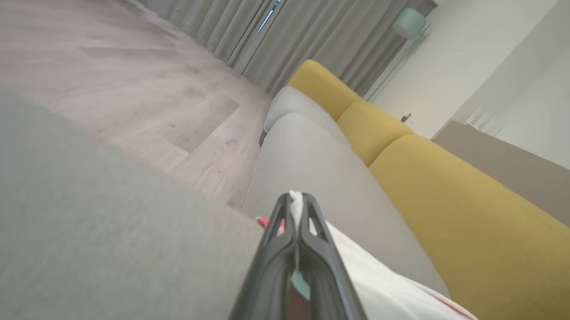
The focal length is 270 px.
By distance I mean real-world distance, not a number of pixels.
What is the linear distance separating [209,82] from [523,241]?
2.166 metres

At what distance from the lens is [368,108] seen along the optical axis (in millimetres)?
2241

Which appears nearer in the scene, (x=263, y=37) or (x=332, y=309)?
(x=332, y=309)

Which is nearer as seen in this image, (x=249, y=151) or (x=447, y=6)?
(x=249, y=151)

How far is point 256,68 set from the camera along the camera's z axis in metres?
3.488

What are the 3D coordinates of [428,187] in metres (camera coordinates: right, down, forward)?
(0.594, 0.113, 1.065)

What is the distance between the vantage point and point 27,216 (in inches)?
6.87

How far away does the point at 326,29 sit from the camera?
331.6 centimetres

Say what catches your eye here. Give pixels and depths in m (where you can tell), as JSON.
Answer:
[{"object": "pale wood floor", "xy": [110, 66], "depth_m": 1.339}, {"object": "white cloth", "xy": [398, 304]}]

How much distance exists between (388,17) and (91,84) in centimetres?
327.8

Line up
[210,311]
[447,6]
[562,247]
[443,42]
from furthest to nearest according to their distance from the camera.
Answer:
[447,6], [443,42], [562,247], [210,311]

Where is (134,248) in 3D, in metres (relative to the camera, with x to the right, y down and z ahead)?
(-0.115, 0.067, 0.200)

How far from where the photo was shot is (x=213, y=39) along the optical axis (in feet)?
11.045

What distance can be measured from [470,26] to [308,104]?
155.8cm

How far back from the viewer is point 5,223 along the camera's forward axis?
16.2 centimetres

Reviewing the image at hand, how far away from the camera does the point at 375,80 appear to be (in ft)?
11.506

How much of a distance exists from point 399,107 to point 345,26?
4.776ft

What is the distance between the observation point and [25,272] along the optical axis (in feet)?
0.477
